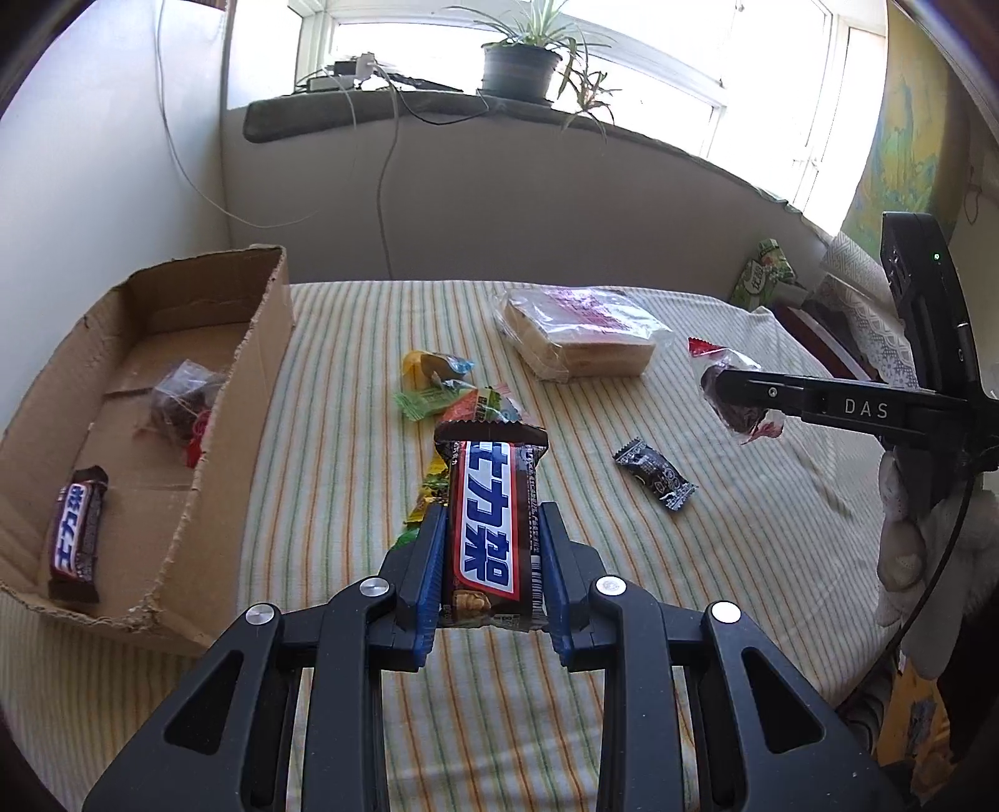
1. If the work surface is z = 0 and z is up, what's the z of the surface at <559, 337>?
0.03 m
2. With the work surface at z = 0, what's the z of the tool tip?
0.04 m
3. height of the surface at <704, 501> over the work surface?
0.00 m
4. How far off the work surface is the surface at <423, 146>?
0.09 m
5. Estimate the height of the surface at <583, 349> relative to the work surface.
0.03 m
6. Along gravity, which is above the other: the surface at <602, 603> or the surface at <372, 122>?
the surface at <372, 122>
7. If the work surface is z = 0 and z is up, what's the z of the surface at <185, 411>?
0.03 m
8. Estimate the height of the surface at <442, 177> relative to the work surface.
0.04 m
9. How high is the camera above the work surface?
0.16 m
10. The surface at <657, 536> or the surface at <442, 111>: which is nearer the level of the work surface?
the surface at <657, 536>
